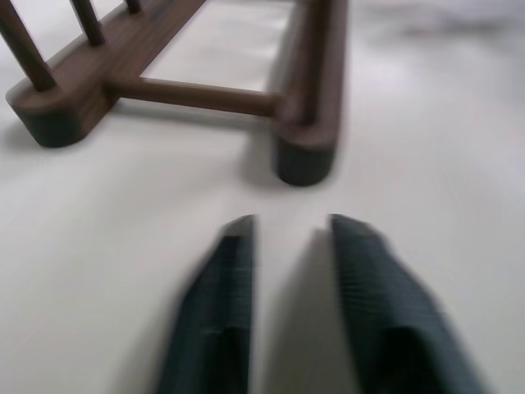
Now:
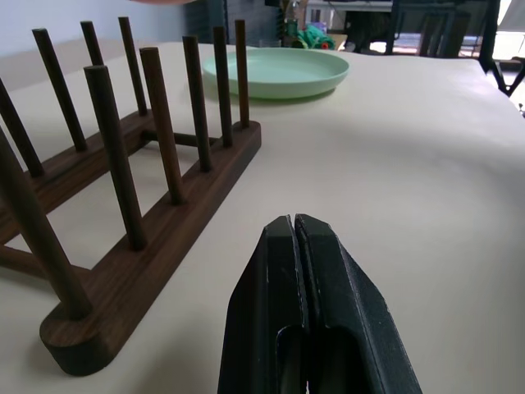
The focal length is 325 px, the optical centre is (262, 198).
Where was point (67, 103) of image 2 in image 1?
out of view
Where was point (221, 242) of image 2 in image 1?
[237, 66]
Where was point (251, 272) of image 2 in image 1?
on the gripper
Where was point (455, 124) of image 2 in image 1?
out of view
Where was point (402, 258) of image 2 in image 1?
[417, 69]
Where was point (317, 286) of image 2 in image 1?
on the gripper
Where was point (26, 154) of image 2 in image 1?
out of view
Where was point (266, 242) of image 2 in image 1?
on the gripper
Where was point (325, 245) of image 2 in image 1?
on the gripper
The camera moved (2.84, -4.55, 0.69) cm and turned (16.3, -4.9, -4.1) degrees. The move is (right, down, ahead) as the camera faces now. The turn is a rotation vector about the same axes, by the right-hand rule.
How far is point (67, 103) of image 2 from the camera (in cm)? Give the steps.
Match in image 1: out of view, so can't triangulate
Depth by eye ~ 22.4 cm
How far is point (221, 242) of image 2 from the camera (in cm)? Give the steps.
Match in image 1: (237, 66)
Lens distortion: small
Corrected for the turn = (237, 66) rotated by (-16.3, 4.9, 4.1) degrees = (271, 165)
Disparity in y = 165 - 242 = -77 px
Pixels from centre = 165 - 198 = -33 px
Depth = (focal length * move down - pixels from centre * move ahead) / disparity = (325 * (-4.55) - (-33) * 0.69) / (-77) = (-1478.75 - (-22.77)) / (-77) = -1455.98 / (-77) = 18.9 cm
